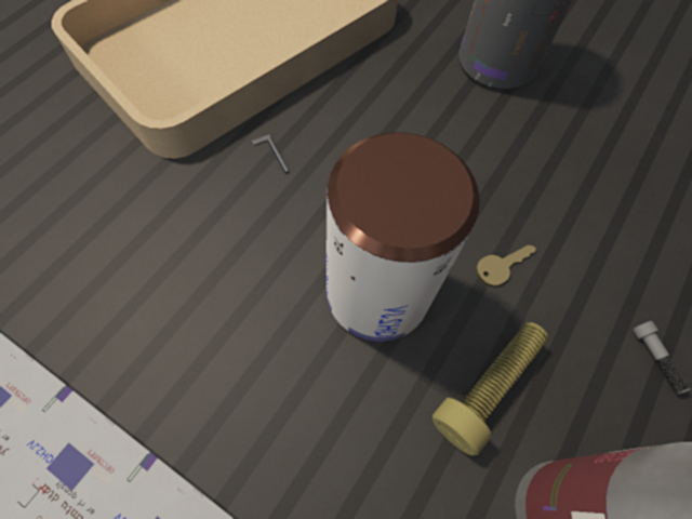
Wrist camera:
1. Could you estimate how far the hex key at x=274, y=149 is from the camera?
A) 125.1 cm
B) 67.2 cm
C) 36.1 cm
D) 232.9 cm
C
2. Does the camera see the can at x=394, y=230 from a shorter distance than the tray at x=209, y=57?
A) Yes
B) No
A
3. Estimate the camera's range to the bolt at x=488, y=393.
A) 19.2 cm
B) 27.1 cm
B
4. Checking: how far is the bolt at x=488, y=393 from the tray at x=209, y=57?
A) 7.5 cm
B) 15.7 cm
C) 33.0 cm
C
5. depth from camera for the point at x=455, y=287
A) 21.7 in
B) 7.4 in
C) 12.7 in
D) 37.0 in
C
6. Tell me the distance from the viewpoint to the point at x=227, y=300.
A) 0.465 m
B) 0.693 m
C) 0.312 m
C
